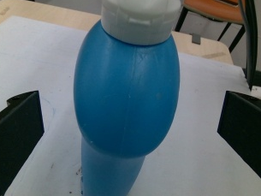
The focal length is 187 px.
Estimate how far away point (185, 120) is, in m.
0.27
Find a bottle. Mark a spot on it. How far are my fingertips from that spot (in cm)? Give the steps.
Where the fingertips would meet: pixel (129, 105), depth ~ 11.4 cm
Bottle: pixel (127, 84), depth ~ 7.5 cm
Forward = object depth - fingertip depth = 7.5 - 11.4 = -3.9 cm
Right of the fingertips ~ -0.4 cm
Down from the fingertips ~ -1.1 cm
Straight-line distance = sqrt(forward**2 + right**2 + down**2) = sqrt((-3.9)**2 + (-0.4)**2 + (-1.1)**2) = 4.1 cm
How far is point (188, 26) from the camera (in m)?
1.84
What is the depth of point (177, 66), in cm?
8.7
